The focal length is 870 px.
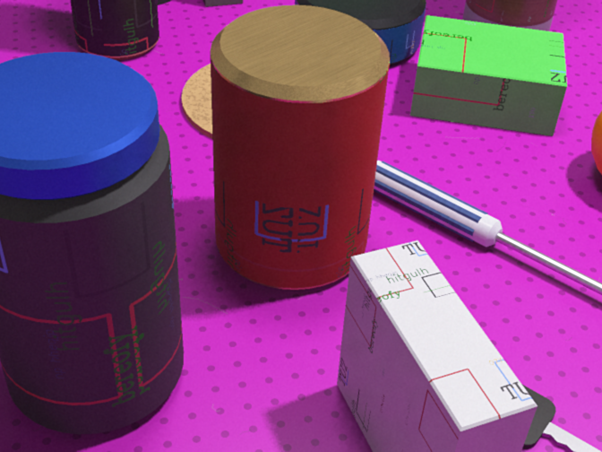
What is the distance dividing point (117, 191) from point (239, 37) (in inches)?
4.50

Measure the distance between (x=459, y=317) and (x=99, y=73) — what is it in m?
0.145

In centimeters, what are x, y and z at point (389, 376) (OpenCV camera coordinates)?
(3.1, 5.3, 30.5)

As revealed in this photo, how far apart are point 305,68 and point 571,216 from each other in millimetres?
188

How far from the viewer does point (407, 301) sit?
29.9cm

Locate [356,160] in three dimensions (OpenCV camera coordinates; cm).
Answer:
(2.3, -2.7, 36.3)

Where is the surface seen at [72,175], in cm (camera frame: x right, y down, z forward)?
(-6.7, -1.5, 25.8)

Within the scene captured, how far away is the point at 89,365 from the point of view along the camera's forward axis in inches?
12.14

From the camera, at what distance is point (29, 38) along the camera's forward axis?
56.6cm

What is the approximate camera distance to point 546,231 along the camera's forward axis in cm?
44.4

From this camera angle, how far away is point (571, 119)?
523mm

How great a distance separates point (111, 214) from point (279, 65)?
0.349 feet

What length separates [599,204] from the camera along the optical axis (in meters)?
0.463

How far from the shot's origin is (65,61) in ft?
0.969

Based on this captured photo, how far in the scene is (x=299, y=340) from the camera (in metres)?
0.382

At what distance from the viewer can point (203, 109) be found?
0.506 meters

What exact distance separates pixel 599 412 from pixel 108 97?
0.765 ft
